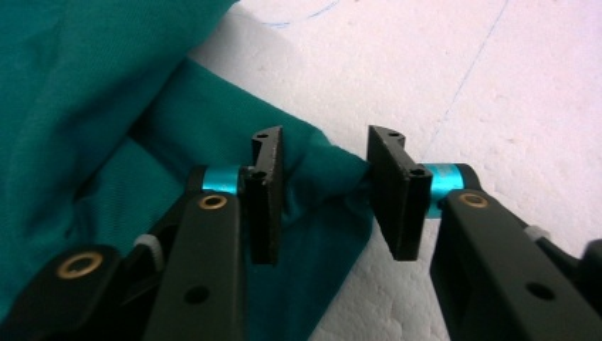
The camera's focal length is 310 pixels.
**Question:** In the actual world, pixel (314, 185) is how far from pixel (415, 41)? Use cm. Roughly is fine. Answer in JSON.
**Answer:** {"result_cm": 9}

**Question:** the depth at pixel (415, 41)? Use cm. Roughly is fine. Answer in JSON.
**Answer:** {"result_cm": 14}

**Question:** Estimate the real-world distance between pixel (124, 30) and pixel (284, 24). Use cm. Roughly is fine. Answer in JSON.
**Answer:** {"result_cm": 8}

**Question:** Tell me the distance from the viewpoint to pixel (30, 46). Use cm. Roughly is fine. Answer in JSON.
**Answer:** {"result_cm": 14}

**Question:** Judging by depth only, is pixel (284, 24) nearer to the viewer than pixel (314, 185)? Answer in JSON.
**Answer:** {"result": false}

